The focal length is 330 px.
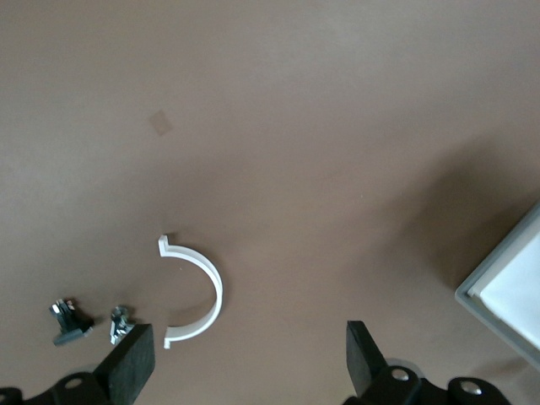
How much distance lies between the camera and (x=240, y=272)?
1.730ft

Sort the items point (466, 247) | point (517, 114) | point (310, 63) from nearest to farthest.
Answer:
point (310, 63) → point (517, 114) → point (466, 247)

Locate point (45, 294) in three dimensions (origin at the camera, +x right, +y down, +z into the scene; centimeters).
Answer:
(-35.6, 13.9, 50.8)

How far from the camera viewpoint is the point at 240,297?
0.541 metres

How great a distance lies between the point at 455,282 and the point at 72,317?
0.642 meters

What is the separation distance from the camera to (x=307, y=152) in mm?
479

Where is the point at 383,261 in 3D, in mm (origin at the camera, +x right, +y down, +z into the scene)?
(186, 93, 546)

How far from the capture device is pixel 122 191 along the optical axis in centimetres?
47.1

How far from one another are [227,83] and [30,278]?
42.0cm

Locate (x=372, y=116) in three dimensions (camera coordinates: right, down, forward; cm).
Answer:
(14.4, -13.0, 47.1)

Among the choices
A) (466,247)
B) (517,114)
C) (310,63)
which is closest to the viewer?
(310,63)

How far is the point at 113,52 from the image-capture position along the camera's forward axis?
41.7 cm

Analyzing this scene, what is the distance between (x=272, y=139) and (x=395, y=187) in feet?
0.675

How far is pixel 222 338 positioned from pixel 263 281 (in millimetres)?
131

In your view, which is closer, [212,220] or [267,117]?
[267,117]

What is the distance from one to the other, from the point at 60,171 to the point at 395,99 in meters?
0.485

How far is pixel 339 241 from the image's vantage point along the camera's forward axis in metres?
0.527

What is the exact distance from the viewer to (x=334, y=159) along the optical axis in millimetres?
486

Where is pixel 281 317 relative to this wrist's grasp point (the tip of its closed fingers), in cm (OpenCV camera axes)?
(2.5, 12.9, 39.6)

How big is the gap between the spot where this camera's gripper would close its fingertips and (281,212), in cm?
34.4

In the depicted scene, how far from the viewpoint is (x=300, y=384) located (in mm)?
609

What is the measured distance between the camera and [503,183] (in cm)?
52.2

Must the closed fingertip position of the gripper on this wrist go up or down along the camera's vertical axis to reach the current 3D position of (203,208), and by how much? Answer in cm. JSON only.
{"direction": "up", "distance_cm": 5.8}

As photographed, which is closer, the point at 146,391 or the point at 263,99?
the point at 263,99

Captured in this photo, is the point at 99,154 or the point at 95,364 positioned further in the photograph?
the point at 95,364

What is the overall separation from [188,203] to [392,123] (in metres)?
0.323

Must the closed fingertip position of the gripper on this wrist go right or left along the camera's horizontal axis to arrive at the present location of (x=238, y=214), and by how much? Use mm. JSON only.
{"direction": "left", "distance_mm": 42}
